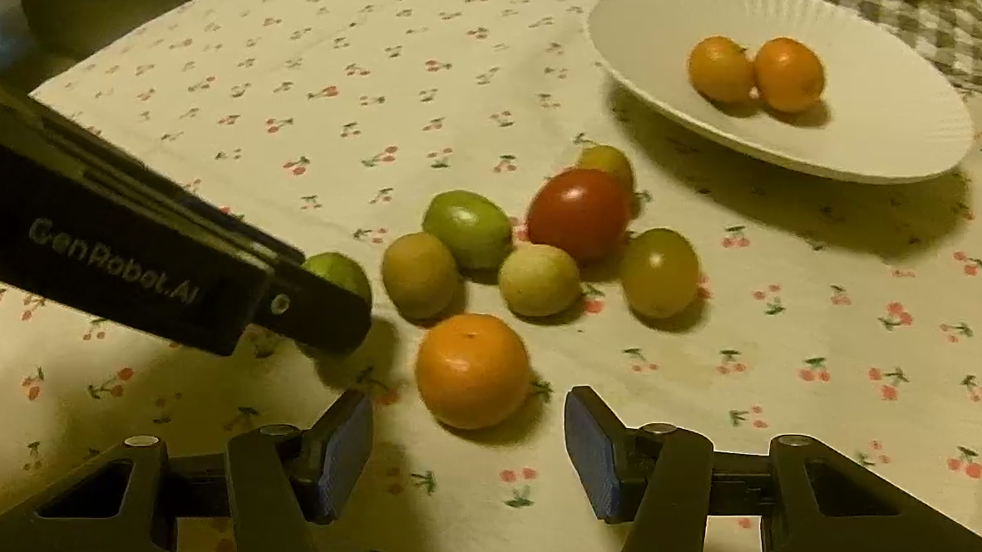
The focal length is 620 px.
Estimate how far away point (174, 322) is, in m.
0.10
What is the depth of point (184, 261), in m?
0.09
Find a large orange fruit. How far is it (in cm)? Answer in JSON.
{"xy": [471, 370], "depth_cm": 17.2}
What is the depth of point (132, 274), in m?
0.09
